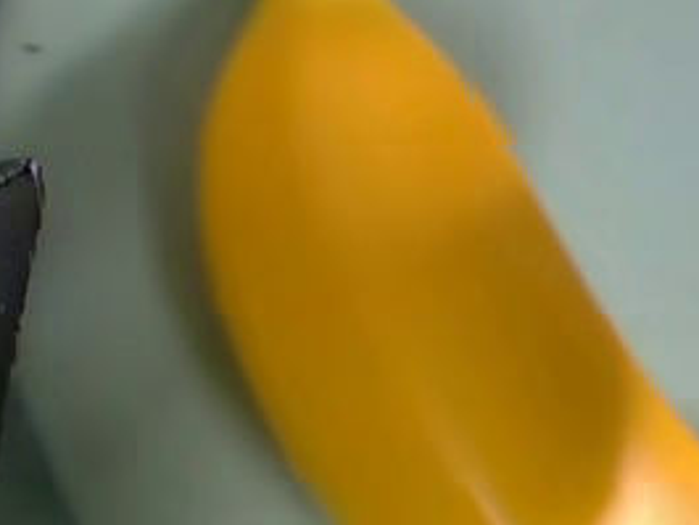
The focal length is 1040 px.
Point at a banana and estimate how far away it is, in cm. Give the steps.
Position in the image: (444, 378)
Edge pixels: (331, 514), (602, 314)
Size in pixels = √((602 − 331)² + (514 − 314)²) = 337 px
True size ≈ 3.3 cm
Distance from the camera = focal length × true size ÷ size in pixels = 1040 × 3.3 ÷ 337 = 10.2 cm
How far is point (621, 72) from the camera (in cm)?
14.3
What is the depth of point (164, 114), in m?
0.112
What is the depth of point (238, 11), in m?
0.118
